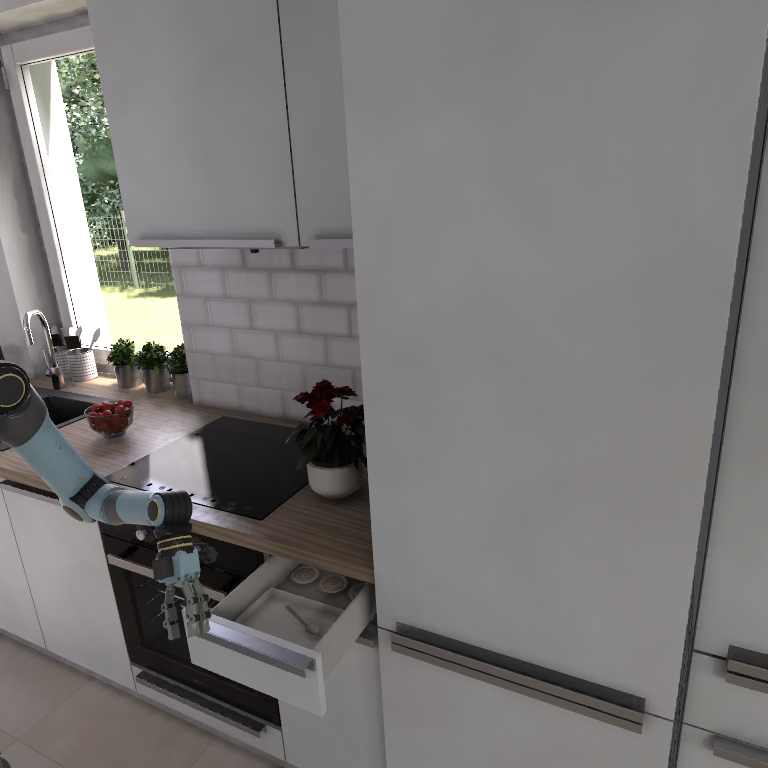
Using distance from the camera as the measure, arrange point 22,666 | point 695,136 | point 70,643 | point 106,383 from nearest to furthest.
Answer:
point 695,136 < point 70,643 < point 22,666 < point 106,383

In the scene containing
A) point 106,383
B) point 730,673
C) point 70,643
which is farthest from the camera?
point 106,383

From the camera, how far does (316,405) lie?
5.000 ft

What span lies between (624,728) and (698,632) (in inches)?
8.66

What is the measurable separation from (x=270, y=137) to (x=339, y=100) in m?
0.210

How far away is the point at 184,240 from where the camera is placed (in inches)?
64.63

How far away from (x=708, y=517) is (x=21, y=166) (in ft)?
9.654

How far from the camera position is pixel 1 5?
2.183 m

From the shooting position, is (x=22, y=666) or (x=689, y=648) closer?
(x=689, y=648)

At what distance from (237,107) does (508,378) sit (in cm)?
99.1

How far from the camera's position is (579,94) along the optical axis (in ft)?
2.744

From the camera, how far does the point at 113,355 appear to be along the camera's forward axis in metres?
2.571

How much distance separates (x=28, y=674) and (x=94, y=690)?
0.995 ft

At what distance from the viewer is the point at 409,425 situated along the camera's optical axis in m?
1.133

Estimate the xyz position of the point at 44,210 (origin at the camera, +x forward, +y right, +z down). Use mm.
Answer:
(2653, -1499, -766)

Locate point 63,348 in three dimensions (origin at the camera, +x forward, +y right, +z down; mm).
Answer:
(2837, -1513, -168)

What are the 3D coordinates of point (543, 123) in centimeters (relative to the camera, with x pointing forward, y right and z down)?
(86.9, 23.1, -37.7)

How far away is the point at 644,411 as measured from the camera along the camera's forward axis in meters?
0.928

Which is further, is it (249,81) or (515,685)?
(249,81)

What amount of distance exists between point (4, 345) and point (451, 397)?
8.554 feet

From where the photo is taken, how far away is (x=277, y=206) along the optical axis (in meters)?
1.507

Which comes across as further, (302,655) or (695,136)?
(302,655)

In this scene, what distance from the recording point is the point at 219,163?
1.547 m
